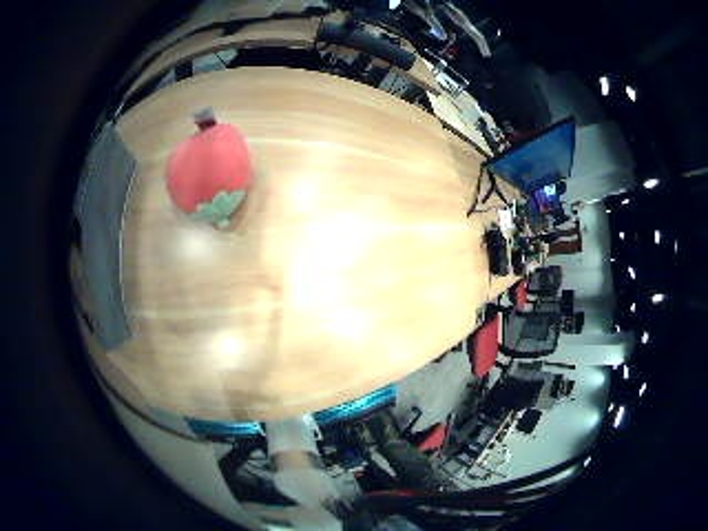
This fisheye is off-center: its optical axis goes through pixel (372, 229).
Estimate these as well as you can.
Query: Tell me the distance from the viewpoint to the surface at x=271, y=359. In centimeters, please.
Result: 19.3 cm.
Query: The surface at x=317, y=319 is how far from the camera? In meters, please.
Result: 0.236 m.
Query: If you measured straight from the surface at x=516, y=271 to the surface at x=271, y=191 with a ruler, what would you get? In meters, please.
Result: 1.137 m.
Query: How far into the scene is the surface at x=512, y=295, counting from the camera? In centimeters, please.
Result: 125.2 cm.
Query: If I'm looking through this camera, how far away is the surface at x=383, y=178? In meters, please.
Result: 0.330 m.
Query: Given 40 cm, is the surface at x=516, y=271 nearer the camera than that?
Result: No.
